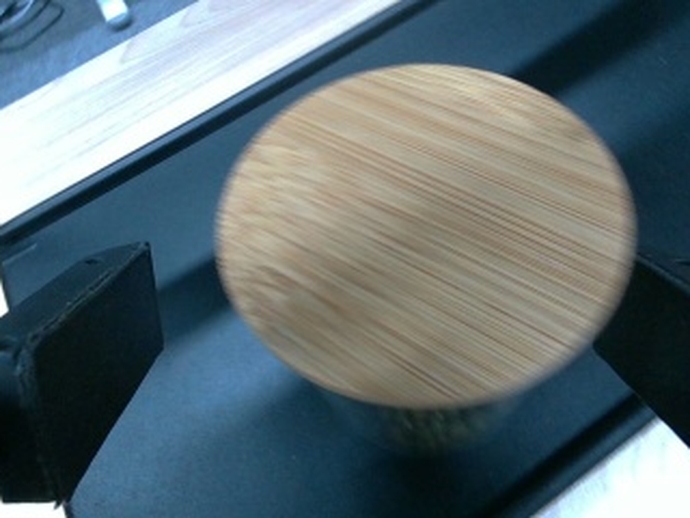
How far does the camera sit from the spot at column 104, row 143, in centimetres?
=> About 26.3 centimetres from the camera.
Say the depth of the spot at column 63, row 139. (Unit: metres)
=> Estimated at 0.268 metres.
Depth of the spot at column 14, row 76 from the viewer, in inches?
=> Around 61.3 inches.
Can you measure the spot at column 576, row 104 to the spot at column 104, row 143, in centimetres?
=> ~25.6 centimetres
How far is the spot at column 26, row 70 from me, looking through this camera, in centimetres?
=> Maybe 156.2 centimetres.
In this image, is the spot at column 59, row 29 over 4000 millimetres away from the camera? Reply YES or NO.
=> NO
